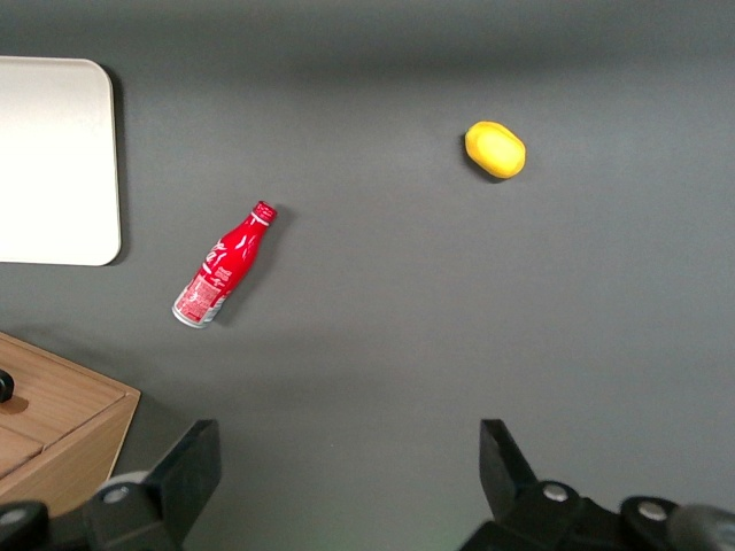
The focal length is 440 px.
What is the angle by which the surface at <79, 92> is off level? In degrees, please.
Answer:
approximately 0°
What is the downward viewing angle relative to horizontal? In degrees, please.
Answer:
approximately 81°
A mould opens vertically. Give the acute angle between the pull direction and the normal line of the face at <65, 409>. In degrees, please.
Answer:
approximately 88°
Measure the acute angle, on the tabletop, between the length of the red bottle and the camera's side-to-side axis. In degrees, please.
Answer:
approximately 52°
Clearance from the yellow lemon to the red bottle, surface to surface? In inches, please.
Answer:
approximately 10 inches
